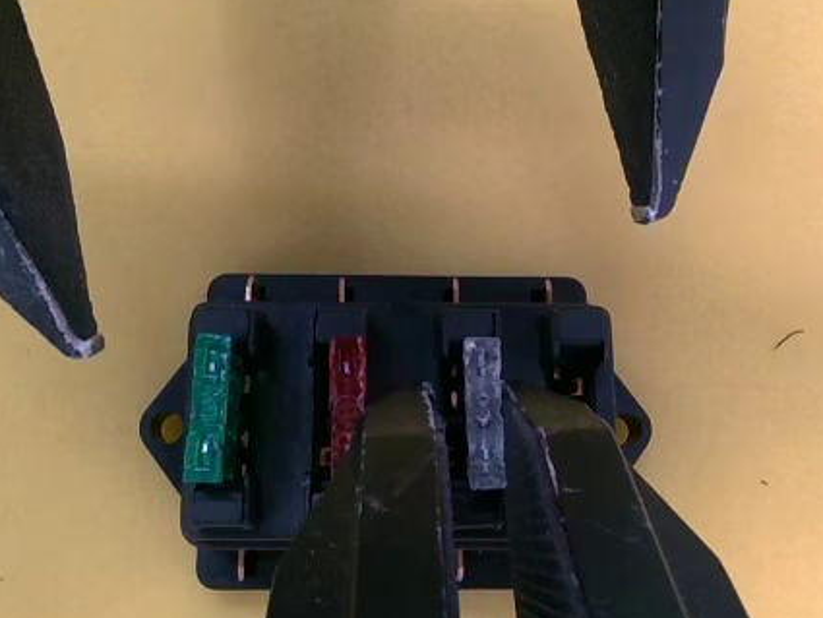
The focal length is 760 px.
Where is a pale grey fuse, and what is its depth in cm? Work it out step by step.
Position in the image: (481, 413)
Edges: (480, 337), (487, 488)
Apparent size = sqrt((487 - 480)**2 + (488 - 337)**2) = 151 px
Physical size ~ 2.3 cm
Distance = focal length * physical size / apparent size = 760 * 2.3 / 151 = 11.6 cm
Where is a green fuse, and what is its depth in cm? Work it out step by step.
Position in the image: (215, 403)
Edges: (209, 484), (220, 333)
Apparent size = sqrt((220 - 209)**2 + (484 - 333)**2) = 151 px
Physical size ~ 2.3 cm
Distance = focal length * physical size / apparent size = 760 * 2.3 / 151 = 11.6 cm
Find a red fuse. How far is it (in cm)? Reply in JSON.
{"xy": [345, 392], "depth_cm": 11.9}
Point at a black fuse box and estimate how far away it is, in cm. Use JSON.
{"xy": [413, 345], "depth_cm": 12.4}
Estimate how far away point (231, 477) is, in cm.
11.1
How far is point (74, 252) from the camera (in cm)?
9.3
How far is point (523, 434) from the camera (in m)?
0.080
